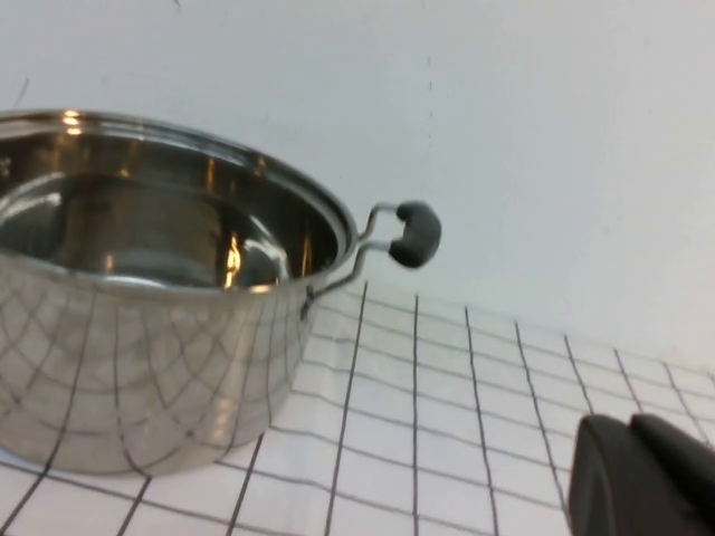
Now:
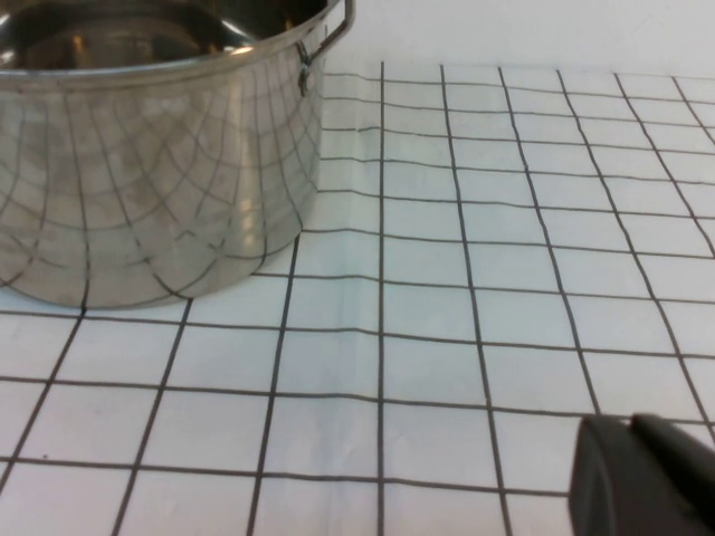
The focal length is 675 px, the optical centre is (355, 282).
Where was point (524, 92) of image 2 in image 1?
[485, 335]
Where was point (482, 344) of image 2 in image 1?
out of view
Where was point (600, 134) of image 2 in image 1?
[546, 389]
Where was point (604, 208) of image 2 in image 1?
[543, 461]
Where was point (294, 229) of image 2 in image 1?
[263, 426]
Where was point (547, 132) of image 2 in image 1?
[501, 376]
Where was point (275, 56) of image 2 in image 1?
[288, 293]
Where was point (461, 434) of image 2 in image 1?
out of view
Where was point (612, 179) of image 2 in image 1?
[552, 434]
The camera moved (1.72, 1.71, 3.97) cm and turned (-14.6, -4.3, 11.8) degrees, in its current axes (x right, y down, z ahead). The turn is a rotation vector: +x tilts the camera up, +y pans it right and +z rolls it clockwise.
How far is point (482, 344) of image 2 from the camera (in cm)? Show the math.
Same point in image 1: out of view, so can't triangulate
Depth by eye: about 33.0 cm
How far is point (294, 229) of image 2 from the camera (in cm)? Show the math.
Same point in image 1: (263, 426)
Lens distortion: small
Without the rotation = (263, 426) rotated by (14.6, 4.3, -11.8) degrees = (329, 263)
Parallax in x = 329 - 294 = 35 px
Pixels from centre = 329 - 355 = -26 px
Depth = (focal length * move right - pixels from centre * move ahead) / parallax = (675 * 1.72 - (-26) * 3.97) / 35 = (1161 - (-103.22)) / 35 = 1264.22 / 35 = 36.1 cm
